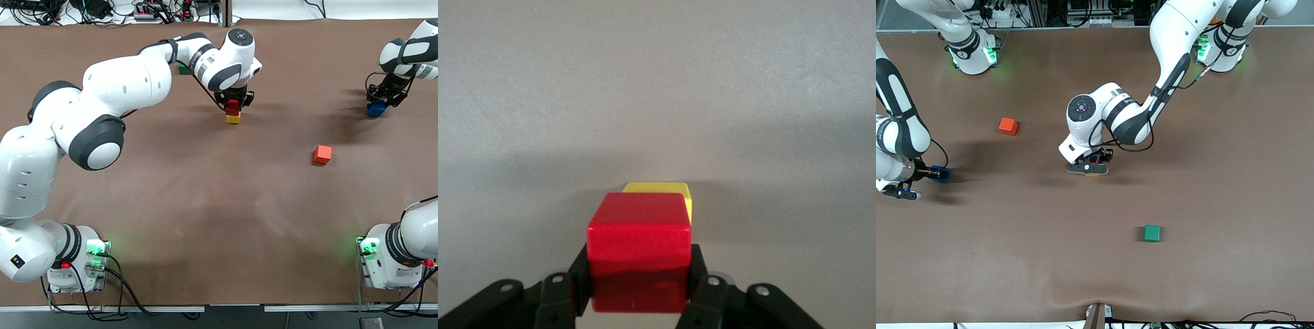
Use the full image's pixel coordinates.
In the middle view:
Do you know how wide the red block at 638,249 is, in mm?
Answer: 51 mm.
